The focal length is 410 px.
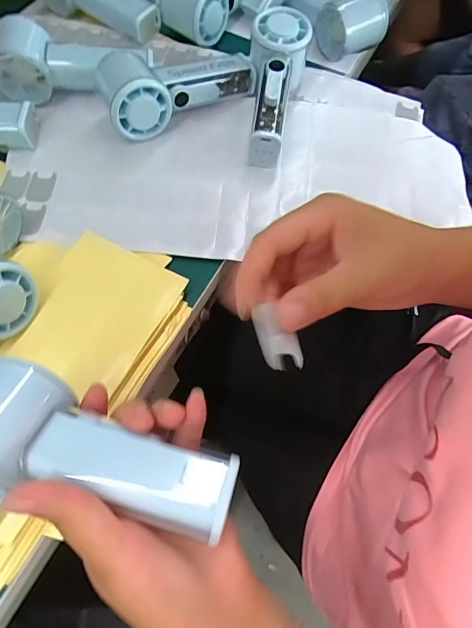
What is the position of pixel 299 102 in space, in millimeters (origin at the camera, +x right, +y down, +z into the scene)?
(67, -222, 425)

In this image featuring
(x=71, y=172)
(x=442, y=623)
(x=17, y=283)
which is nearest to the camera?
(x=442, y=623)

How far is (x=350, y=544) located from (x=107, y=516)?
0.267 meters

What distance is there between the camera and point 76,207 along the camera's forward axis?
37.5 centimetres

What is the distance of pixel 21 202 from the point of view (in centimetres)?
37.9

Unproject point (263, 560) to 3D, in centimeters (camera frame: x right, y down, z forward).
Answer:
(3.4, 31.3, 51.4)

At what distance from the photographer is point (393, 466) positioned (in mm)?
338

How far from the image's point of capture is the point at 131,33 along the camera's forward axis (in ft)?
1.533

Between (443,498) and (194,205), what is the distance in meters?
0.297

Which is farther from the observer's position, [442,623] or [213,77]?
[213,77]

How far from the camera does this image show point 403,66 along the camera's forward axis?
77.0 cm

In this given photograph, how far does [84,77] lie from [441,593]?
0.490m

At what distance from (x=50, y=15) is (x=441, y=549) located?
663 millimetres

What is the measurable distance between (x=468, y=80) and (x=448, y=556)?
27.86 inches

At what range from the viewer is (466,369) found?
0.238 meters

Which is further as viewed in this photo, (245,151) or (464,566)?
(245,151)

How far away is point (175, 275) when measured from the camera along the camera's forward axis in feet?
1.106

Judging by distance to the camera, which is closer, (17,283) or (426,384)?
(17,283)

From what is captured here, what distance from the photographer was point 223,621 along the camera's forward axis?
0.187 m

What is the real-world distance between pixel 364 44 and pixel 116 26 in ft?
0.940

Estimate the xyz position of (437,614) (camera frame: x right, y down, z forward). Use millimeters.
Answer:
(92, 138, 185)

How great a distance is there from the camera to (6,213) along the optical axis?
1.116 feet

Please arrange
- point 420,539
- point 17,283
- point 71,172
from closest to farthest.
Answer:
point 420,539 < point 17,283 < point 71,172
